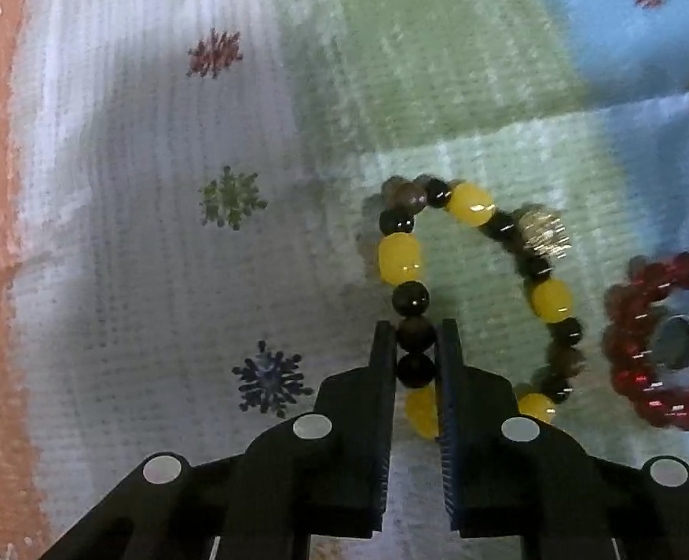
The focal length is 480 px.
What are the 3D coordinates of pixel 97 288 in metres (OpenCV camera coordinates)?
(-0.083, 0.005, 0.147)

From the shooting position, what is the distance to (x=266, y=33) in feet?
0.524

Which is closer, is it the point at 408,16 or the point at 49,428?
the point at 49,428

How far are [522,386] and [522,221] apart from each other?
2.08 inches

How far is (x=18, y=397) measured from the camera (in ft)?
0.463

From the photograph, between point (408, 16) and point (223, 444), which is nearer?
point (223, 444)

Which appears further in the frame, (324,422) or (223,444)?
(223,444)

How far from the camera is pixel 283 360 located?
144 mm

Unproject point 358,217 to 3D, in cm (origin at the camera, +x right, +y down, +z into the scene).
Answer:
(0.4, -1.9, 15.0)

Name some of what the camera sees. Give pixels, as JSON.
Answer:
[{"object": "yellow-and-black bracelet", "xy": [551, 299]}]

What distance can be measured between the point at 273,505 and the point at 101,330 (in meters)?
0.105

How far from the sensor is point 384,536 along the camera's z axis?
136 millimetres

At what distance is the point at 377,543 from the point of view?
0.135 metres

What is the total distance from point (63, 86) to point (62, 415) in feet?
0.401

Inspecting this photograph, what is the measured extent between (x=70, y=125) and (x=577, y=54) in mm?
198

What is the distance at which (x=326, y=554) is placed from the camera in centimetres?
13.4

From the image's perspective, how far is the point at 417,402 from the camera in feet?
0.416

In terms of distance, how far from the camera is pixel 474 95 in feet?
0.507
